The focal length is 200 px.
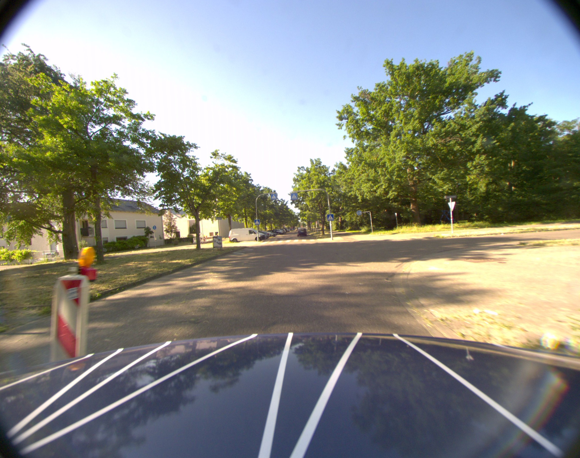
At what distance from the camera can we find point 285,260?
1058 cm

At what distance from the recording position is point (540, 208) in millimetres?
22513

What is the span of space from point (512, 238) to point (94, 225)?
25.4 meters

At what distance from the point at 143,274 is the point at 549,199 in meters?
36.6

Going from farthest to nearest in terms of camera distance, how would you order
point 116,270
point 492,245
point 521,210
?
point 521,210, point 492,245, point 116,270

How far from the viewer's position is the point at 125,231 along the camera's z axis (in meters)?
35.8

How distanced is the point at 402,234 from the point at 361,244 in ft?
26.9

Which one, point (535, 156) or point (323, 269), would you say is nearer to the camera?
point (323, 269)

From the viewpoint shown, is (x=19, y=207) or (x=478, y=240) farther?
(x=19, y=207)

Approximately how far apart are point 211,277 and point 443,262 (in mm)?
8690

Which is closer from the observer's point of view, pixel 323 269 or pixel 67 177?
pixel 323 269

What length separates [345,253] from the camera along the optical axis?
1173 centimetres

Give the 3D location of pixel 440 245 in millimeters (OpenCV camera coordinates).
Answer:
(8777, 864, 12008)

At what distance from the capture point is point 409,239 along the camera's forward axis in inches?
680

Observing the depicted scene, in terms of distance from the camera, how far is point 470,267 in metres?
6.51

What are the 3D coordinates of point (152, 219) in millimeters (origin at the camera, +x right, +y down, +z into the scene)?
(-28026, -2345, 41281)

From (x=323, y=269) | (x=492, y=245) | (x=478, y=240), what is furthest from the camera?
(x=478, y=240)

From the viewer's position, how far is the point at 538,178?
27.4 m

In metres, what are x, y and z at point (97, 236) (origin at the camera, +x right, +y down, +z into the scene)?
(-11.39, 0.31, 11.99)

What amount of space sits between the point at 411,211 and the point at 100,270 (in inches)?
1285

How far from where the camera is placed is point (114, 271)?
9.58 m

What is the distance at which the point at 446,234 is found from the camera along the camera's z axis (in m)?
17.4

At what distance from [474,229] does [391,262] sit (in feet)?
58.4
